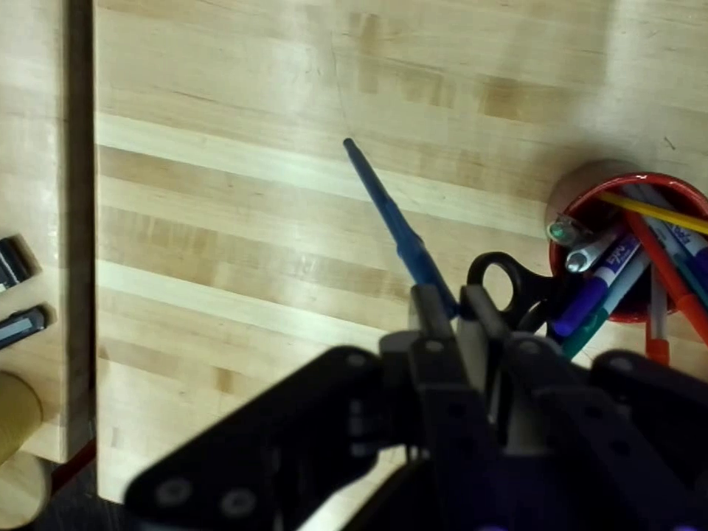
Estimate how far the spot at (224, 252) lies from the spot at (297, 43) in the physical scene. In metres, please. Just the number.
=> 0.178
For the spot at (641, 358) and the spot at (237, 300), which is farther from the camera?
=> spot at (237, 300)
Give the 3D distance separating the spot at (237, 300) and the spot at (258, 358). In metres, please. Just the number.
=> 0.057
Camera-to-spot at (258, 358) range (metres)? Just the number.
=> 0.485
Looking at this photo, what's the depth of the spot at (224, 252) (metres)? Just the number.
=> 0.457
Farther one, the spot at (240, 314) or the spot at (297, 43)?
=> spot at (240, 314)
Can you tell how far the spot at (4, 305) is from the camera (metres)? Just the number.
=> 0.522
